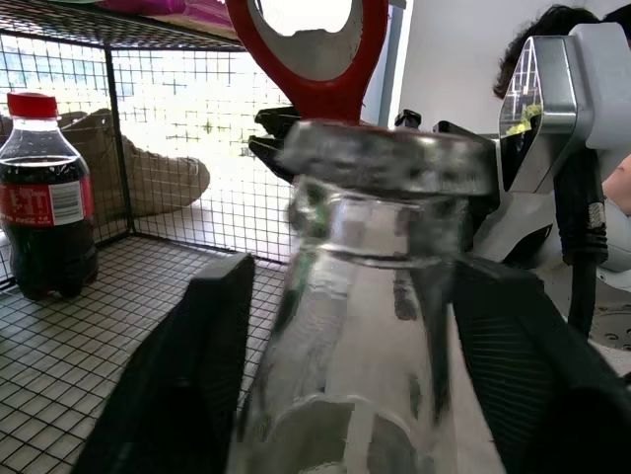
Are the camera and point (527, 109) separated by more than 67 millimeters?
Yep
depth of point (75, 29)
Approximately 287 millimeters
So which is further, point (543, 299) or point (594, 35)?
Point (594, 35)
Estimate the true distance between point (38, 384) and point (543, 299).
Approximately 273 millimeters
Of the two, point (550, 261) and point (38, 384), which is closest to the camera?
Point (550, 261)
